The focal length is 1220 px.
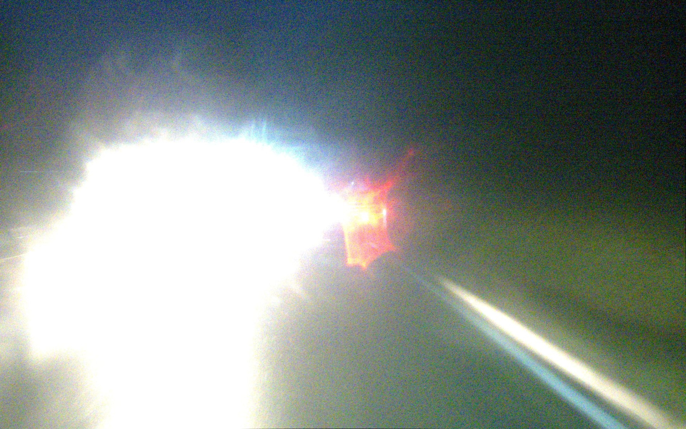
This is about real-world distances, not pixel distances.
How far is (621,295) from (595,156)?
16.5m

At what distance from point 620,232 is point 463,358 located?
8489 millimetres

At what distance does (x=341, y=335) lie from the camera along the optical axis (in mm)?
13536

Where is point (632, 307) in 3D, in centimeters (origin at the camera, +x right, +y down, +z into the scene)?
(339, 113, 1422)

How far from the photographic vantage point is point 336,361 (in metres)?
11.1

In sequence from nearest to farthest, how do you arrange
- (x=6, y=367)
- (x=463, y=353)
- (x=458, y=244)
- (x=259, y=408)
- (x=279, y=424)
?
(x=279, y=424)
(x=259, y=408)
(x=6, y=367)
(x=463, y=353)
(x=458, y=244)

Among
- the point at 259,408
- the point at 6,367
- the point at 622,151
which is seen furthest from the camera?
the point at 622,151

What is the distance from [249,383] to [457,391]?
1.68 m

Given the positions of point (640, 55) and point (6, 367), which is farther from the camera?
point (640, 55)

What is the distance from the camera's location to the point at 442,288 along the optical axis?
19.9 metres

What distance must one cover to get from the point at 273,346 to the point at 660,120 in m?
14.5

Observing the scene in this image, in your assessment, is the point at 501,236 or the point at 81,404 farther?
the point at 501,236

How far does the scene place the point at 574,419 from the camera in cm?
892

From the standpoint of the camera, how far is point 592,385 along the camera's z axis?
9.62 metres

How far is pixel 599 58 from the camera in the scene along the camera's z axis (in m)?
31.3

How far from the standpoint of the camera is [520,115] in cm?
4351

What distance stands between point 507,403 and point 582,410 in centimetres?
55

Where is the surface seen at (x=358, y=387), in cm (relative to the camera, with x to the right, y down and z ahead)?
(14, 138, 963)

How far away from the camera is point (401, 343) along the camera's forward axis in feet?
39.9

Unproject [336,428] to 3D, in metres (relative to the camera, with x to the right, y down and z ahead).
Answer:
(-0.03, 1.41, 7.97)

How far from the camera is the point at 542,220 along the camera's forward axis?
85.4 ft

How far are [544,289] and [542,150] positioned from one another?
68.3 ft

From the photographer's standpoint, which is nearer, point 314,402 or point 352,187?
point 314,402
